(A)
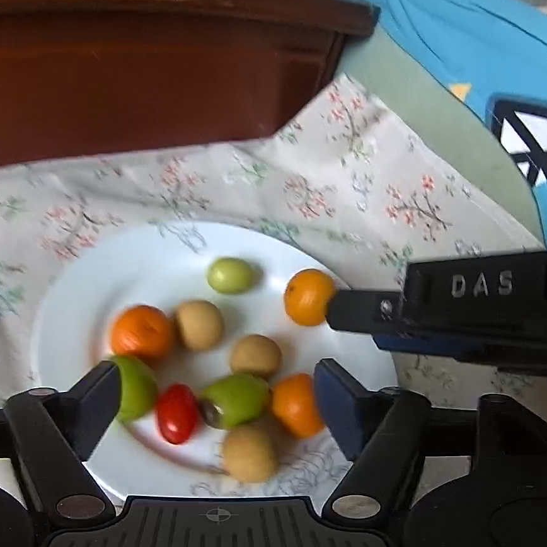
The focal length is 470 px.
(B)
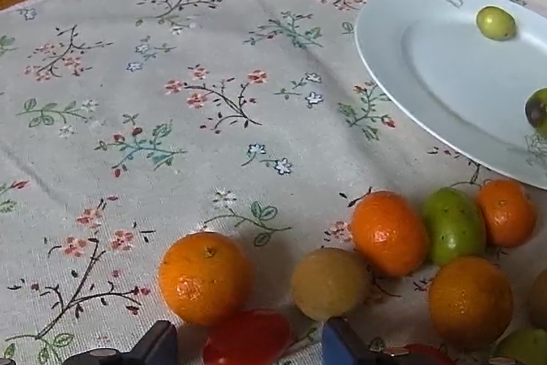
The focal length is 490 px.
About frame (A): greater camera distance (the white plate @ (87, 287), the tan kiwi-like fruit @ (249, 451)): the white plate
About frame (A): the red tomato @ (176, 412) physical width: 2cm
